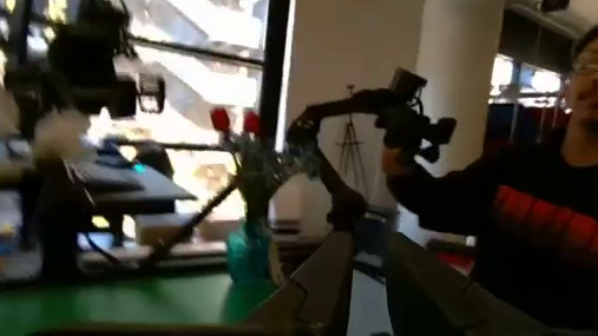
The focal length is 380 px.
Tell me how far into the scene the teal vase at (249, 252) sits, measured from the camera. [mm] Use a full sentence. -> In this image, the depth of the teal vase at (249, 252) is roughly 736 millimetres.
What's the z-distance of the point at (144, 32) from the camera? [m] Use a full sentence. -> The distance between the lens and the point at (144, 32) is 3.348 metres.
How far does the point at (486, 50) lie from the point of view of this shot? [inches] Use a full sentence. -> From where the picture was taken, the point at (486, 50) is about 119.7 inches away.
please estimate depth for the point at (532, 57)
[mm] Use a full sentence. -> The point at (532, 57) is at a depth of 3886 millimetres.
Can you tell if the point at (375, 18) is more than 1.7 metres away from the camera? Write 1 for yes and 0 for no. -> 1
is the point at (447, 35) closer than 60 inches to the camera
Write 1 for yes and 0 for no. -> 0
